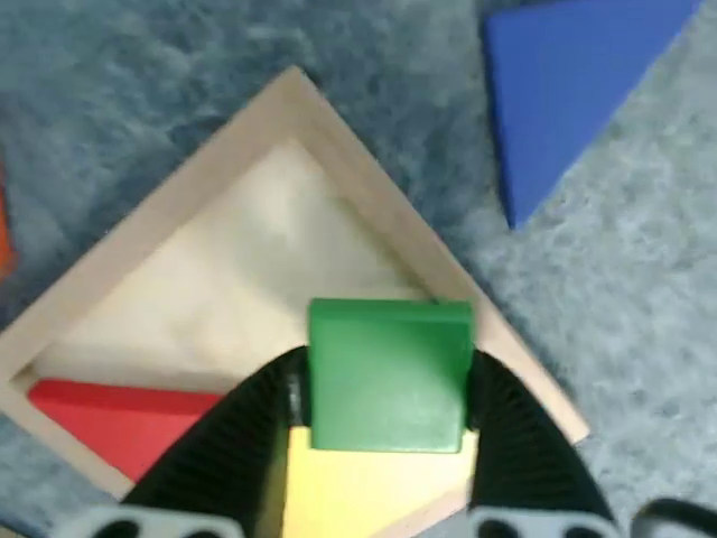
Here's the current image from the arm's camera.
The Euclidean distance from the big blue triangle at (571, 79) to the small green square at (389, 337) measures 6.7 centimetres.
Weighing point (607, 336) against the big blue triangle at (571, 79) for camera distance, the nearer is the big blue triangle at (571, 79).
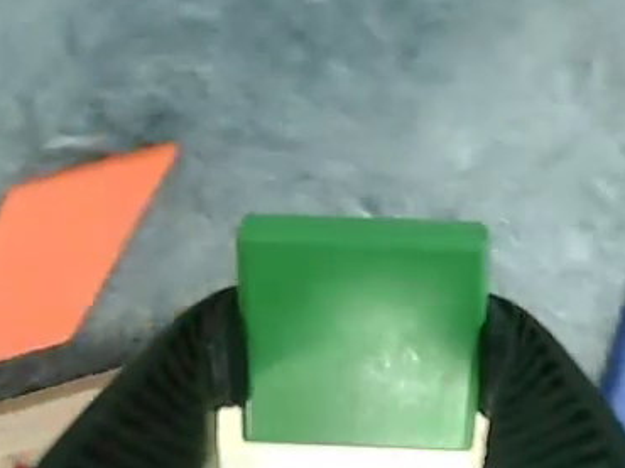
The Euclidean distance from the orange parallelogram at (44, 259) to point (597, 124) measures 12.6 centimetres.
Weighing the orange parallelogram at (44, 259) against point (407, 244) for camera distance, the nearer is point (407, 244).
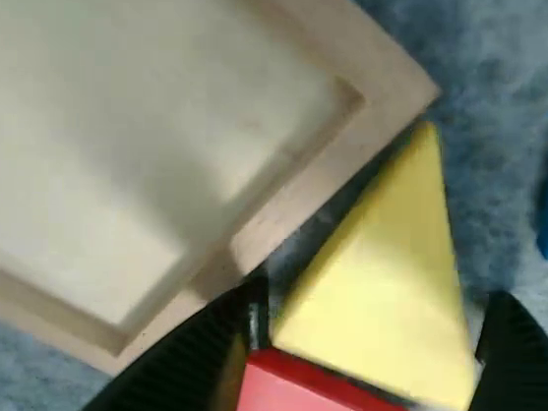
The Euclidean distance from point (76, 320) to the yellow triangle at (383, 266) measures 8.9 centimetres.
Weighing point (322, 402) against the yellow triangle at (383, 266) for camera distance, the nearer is the yellow triangle at (383, 266).
